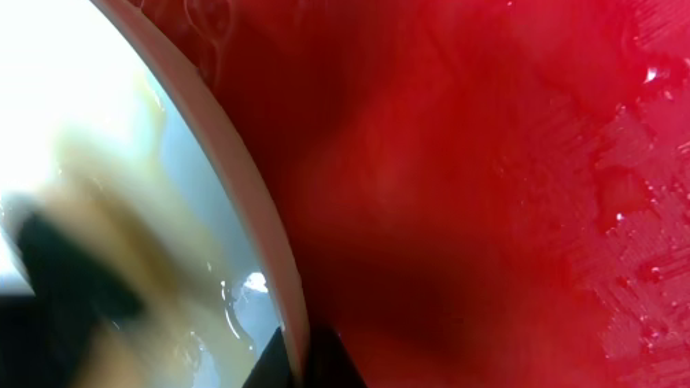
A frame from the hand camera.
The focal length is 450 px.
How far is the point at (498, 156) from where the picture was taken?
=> Roughly 0.072 m from the viewpoint.
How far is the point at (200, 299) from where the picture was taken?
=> Roughly 0.104 m from the viewpoint.
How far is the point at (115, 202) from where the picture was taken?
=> Roughly 0.106 m from the viewpoint.
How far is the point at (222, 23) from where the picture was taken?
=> Roughly 0.084 m from the viewpoint.
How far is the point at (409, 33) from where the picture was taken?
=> Roughly 0.071 m from the viewpoint.
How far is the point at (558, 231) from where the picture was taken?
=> Roughly 0.071 m from the viewpoint.
